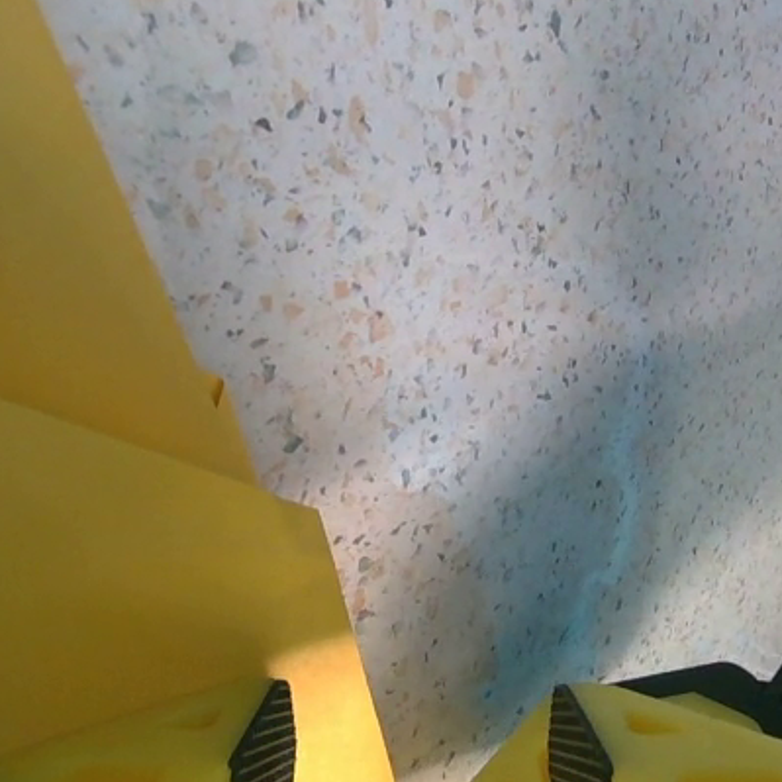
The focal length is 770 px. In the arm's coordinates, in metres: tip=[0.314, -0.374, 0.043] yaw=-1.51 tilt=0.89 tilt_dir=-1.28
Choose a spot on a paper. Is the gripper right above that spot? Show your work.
Paper: at (20, 555)
Going straight down, the gripper lands at: (330, 666)
Gap right in the image ≈ -0.034 m
Gap up in the image ≈ 0.028 m
Image right, in the arm's axes = (cos(yaw), sin(yaw)) = (cos(-1.51), sin(-1.51)) = (0.061, -0.998)
Image up, in the arm's axes = (-sin(yaw), cos(yaw)) = (0.998, 0.061)
Move = gap right · image right + gap up · image up = -0.034 · (0.061, -0.998) + 0.028 · (0.998, 0.061) = (0.026, 0.036) m
New position = tip + move = (0.314, -0.374) + (0.026, 0.036) = (0.340, -0.338) m
Distance to move = √(0.026² + 0.036²) = 0.044 m
Lined up (within 0.02 m)? 0.044 ≥ 0.02, so no
